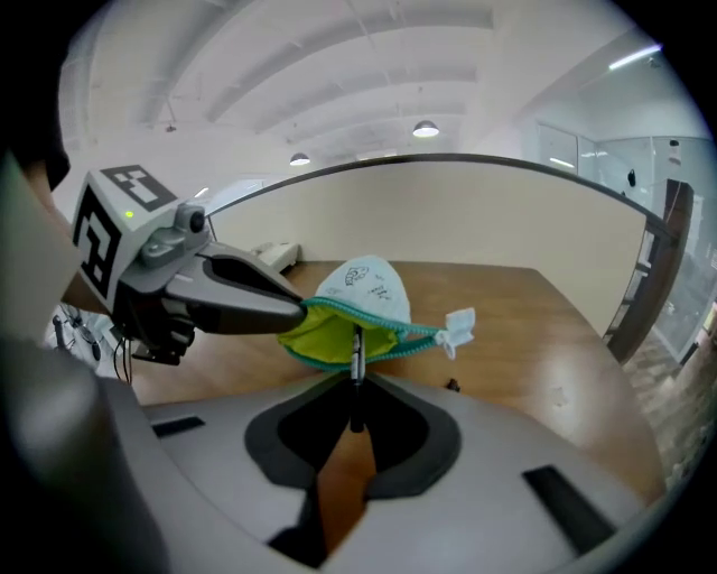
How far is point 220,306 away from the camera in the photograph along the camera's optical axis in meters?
0.09

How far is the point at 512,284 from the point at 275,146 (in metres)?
5.64

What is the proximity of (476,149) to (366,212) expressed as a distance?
4.13m

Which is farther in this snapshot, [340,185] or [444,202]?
[340,185]

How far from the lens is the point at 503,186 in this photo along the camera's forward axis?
293 mm

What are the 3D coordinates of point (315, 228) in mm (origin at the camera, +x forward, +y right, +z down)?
(500, -142, -185)

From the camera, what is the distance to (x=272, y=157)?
3595mm

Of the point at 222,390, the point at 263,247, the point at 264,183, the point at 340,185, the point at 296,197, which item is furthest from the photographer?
the point at 264,183

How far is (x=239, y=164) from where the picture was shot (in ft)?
9.97

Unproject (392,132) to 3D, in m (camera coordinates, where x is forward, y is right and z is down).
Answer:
(3.410, 0.814, -3.978)

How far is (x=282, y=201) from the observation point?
48.7 centimetres

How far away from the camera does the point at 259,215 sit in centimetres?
54.3

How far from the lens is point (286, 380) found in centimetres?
17.4

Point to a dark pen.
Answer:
(355, 366)

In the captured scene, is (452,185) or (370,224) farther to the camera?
(370,224)

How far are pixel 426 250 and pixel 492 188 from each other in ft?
0.75

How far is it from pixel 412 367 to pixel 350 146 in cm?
537.9

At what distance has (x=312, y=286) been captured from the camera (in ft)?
1.29
